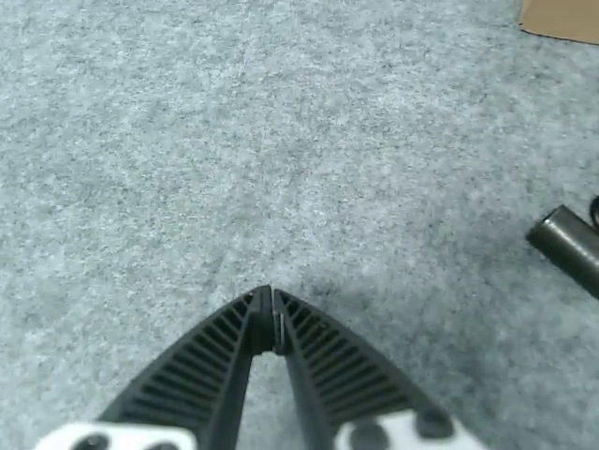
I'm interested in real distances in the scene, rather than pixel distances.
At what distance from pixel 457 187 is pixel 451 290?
45 mm

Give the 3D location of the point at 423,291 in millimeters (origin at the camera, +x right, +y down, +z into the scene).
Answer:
(48, 25, 162)

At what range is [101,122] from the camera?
19.9 cm

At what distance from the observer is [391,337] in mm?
155

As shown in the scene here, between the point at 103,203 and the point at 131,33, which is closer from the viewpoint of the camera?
the point at 103,203

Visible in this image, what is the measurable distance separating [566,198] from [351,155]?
0.297ft

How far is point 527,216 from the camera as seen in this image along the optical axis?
17.2 centimetres

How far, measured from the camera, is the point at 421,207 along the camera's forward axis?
176 mm

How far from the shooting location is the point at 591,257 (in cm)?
14.9

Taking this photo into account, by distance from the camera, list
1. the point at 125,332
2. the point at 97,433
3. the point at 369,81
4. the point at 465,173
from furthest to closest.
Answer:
1. the point at 369,81
2. the point at 465,173
3. the point at 125,332
4. the point at 97,433

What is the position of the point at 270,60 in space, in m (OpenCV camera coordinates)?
(-0.014, -0.082, 0.210)

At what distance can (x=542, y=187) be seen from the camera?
178mm

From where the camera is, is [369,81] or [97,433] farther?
[369,81]

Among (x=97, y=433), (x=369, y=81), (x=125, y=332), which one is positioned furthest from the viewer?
(x=369, y=81)

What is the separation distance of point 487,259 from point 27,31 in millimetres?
256

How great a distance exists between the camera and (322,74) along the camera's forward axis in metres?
0.21

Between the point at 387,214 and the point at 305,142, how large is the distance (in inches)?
1.96

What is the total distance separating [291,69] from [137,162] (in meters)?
0.09

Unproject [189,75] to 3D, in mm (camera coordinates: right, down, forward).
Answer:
(-54, -74, 209)

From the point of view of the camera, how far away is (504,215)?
0.567 feet

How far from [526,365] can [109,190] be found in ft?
0.59

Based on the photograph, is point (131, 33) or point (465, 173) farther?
point (131, 33)

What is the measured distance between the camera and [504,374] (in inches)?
5.87
